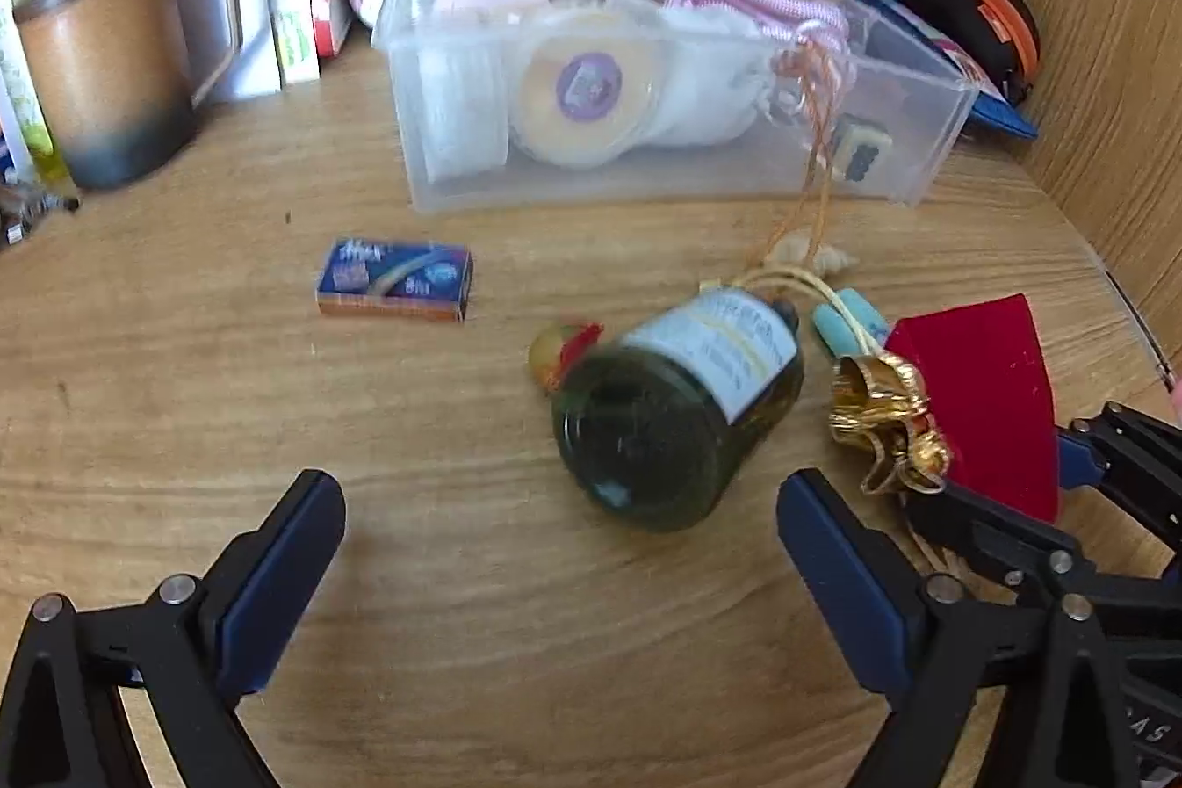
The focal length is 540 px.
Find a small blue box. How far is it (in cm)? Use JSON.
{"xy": [369, 277], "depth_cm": 16.5}
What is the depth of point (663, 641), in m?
0.109
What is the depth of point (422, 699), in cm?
9.5
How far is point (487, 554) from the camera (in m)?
0.120
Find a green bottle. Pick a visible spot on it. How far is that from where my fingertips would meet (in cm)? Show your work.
Where the fingertips would meet: at (562, 465), depth ≈ 13.1 cm
Green bottle: at (657, 415), depth ≈ 9.8 cm
Forward = object depth - fingertip depth = 9.8 - 13.1 = -3.3 cm
Right of the fingertips ≈ 1.8 cm
Down from the fingertips ≈ -1.8 cm
Total distance = √(forward² + right² + down²) = √((-3.3)² + 1.8² + (-1.8)²) = 4.2 cm
